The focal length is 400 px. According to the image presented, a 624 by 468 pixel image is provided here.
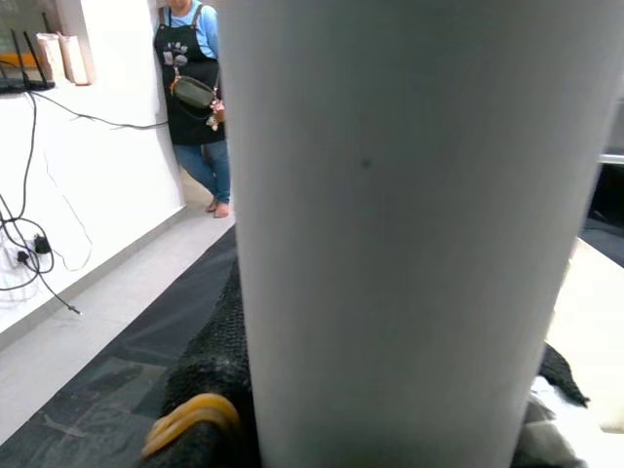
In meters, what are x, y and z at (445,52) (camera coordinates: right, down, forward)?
(0.013, -0.018, 0.039)

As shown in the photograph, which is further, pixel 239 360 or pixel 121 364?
pixel 121 364

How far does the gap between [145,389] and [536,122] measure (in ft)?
1.165

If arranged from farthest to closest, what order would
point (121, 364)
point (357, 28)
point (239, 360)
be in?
point (121, 364) → point (239, 360) → point (357, 28)

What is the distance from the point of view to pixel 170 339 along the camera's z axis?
1.285 feet

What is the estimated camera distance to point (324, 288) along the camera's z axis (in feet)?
0.166

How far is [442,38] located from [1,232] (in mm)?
1686

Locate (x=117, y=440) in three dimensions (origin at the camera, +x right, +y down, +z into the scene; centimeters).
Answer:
(-14.4, 15.5, 29.0)

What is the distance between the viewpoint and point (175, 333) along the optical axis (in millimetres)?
400

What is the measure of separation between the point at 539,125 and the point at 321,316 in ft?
0.111

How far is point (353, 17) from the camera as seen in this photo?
4.0cm

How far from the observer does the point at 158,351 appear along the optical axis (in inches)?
14.69

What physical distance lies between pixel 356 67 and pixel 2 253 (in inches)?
66.76

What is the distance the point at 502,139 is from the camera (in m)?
0.042

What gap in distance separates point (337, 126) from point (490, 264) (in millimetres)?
24

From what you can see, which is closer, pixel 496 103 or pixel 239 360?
pixel 496 103

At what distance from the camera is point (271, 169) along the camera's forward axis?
0.162 feet

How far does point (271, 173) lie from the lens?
5.0 centimetres

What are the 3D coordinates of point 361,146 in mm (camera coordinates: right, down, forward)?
(5, -9, 44)

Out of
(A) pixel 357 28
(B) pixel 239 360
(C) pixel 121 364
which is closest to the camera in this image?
(A) pixel 357 28

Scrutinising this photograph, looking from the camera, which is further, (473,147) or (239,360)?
(239,360)

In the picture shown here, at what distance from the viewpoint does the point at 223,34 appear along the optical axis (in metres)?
0.049

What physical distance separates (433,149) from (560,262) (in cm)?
2.5
